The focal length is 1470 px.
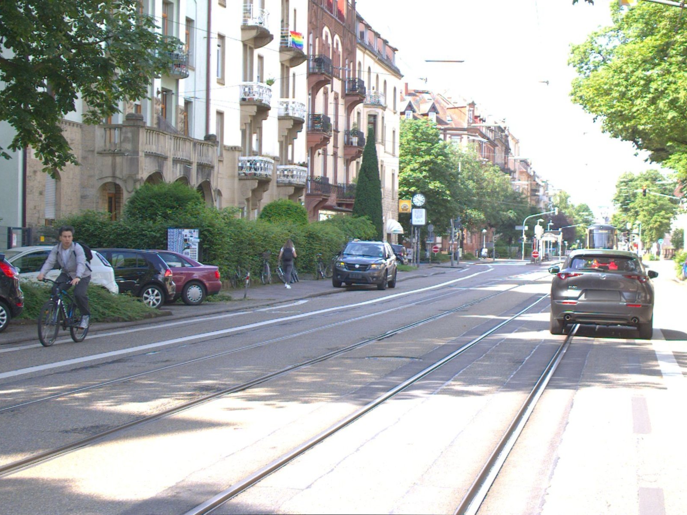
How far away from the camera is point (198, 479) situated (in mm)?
9241

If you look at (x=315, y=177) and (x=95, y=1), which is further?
(x=315, y=177)

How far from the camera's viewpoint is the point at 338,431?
12077 millimetres

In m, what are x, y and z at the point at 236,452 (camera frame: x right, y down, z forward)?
(-0.76, 1.38, 10.48)

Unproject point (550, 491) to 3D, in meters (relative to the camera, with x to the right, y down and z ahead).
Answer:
(1.29, 1.45, 9.20)

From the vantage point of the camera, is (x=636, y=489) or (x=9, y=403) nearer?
(x=636, y=489)

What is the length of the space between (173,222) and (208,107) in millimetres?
19212

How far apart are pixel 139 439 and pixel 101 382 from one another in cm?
461

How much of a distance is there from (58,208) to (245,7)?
23.8 meters

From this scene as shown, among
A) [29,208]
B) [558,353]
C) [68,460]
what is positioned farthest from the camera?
[29,208]

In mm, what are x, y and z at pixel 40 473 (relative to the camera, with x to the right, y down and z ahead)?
(-1943, 1375, 9407)

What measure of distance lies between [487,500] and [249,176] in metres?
60.3

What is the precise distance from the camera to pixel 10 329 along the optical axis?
963 inches

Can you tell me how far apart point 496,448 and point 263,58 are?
61.5 meters

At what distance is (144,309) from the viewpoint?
2928 centimetres

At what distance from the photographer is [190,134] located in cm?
5363

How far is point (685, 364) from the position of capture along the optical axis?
65.4 feet

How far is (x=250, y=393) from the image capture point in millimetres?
14643

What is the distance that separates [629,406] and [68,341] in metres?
11.0

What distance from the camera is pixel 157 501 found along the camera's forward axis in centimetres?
848

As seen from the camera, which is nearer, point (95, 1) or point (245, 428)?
point (245, 428)

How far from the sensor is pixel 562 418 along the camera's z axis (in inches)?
518

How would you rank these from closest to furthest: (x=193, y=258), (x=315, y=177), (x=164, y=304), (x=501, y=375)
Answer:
(x=501, y=375)
(x=164, y=304)
(x=193, y=258)
(x=315, y=177)
